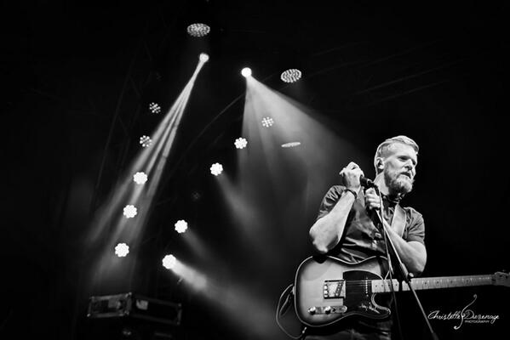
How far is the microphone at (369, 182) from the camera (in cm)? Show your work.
Edge pixels: (359, 179), (377, 187)
Actual size across the line of sight ≈ 11.7 cm
Size in pixels = sqrt((377 - 359)^2 + (187 - 179)^2) = 20 px
Focal length ≈ 450 px
Distance from the camera = focal length * actual size / size in pixels = 450 * 11.7 / 20 = 263.2 cm
